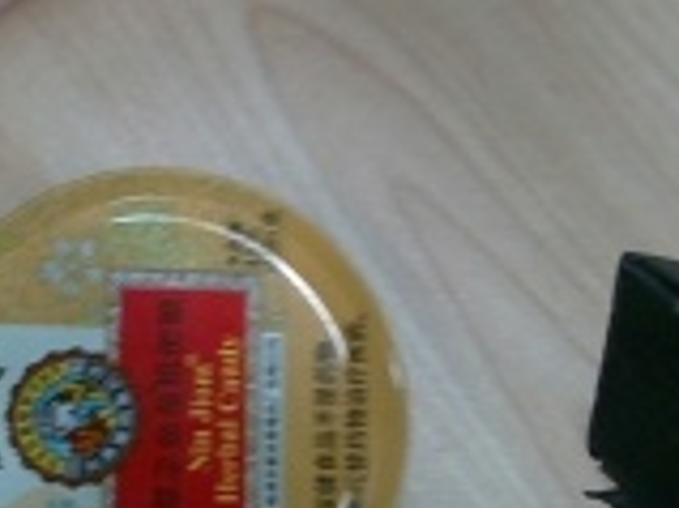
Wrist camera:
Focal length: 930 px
Give a pixel on a round tin, and its distance along the optical axis in inches.
=> (160, 420), 4.9 inches
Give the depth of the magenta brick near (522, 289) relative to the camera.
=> magenta brick not visible
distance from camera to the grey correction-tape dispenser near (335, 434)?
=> not in frame
